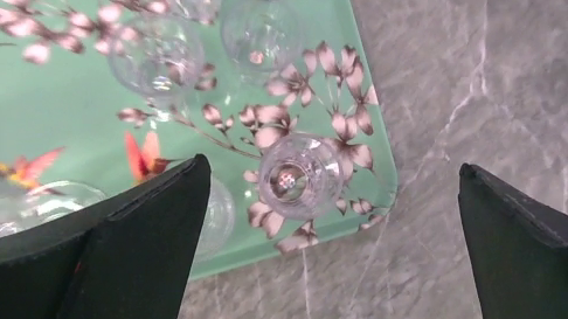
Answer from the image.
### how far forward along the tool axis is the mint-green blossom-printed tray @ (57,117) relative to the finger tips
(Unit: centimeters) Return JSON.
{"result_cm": 14.7}

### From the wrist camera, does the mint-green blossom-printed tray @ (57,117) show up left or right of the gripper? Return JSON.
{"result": "left"}

